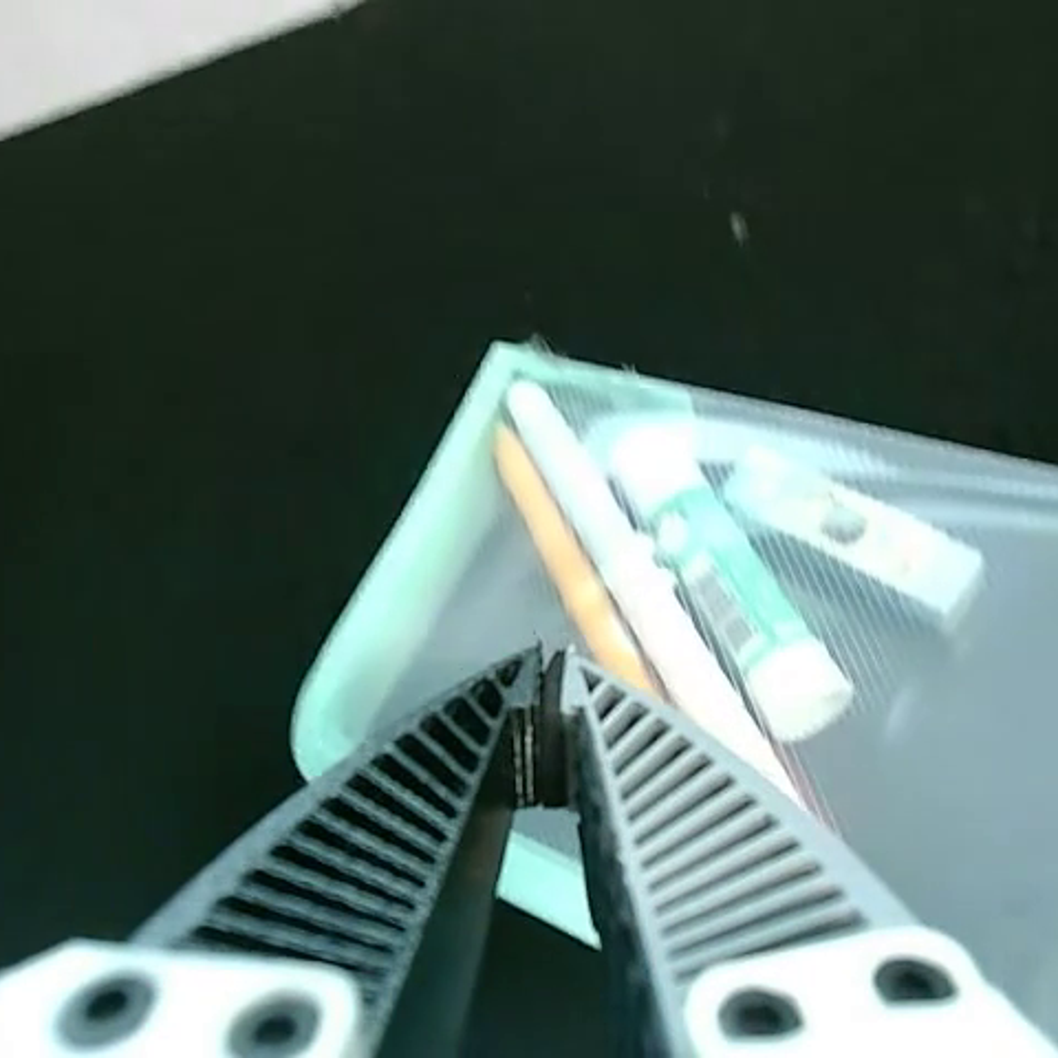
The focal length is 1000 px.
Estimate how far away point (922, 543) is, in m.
0.234
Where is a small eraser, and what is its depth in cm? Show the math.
Location: (779, 494)
Edges: (737, 462), (973, 597)
Span in the image = sqrt((973 - 737)^2 + (597 - 462)^2) = 272 px
Real span ≈ 6.5 cm
Depth = focal length * real span / span in the image = 1000 * 6.5 / 272 = 23.9 cm
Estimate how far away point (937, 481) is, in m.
0.239
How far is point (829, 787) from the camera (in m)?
0.215
